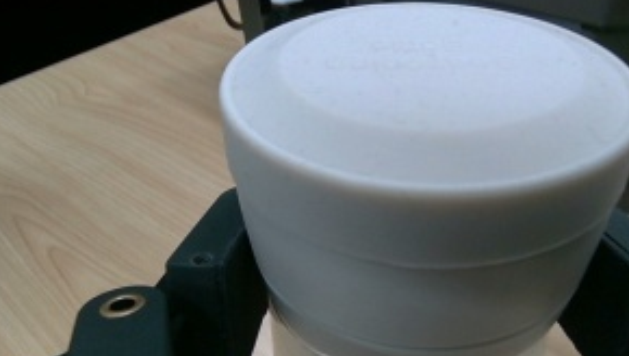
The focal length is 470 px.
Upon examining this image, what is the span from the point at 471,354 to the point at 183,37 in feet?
2.14

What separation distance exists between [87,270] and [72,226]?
2.05 inches

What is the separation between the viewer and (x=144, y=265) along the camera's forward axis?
32.7 centimetres

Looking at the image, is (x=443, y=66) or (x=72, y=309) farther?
(x=72, y=309)

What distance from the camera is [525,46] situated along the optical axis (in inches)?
2.91

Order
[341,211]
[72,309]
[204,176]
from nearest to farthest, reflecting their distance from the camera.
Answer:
[341,211]
[72,309]
[204,176]

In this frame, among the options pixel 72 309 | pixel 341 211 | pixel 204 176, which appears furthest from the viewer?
pixel 204 176

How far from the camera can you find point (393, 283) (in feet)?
0.20

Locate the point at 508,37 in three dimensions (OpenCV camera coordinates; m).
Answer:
(0.033, -0.023, 0.076)

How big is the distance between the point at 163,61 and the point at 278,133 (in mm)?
580

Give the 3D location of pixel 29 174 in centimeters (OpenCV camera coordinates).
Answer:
(-24.0, -0.3, 42.7)

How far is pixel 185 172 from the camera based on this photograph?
407mm

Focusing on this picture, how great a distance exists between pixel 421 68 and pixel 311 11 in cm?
27.5

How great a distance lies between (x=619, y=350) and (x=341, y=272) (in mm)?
49

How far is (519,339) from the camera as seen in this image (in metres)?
0.07

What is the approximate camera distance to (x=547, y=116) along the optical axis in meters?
0.06

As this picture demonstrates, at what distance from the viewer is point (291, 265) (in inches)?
2.67

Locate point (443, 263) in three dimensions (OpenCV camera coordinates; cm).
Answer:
(1.6, 1.1, 5.7)

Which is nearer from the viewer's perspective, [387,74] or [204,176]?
[387,74]

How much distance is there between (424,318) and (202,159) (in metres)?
0.38

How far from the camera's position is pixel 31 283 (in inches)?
12.82

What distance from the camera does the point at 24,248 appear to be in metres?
0.35

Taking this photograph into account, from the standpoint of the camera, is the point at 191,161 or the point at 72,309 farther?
the point at 191,161
